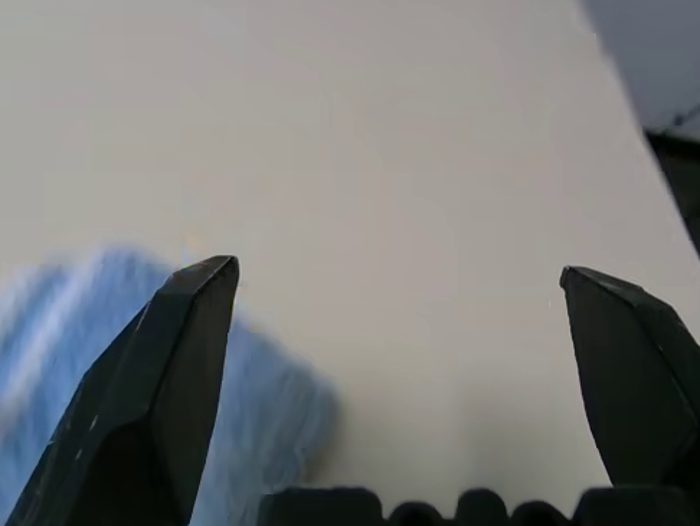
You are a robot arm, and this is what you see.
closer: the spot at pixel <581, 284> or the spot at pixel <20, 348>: the spot at pixel <581, 284>
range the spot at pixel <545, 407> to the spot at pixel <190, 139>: 21.3 centimetres
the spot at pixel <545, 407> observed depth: 22.0 centimetres
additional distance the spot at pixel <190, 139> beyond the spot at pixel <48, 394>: 9.4 centimetres
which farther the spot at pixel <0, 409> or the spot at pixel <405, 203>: the spot at pixel <405, 203>
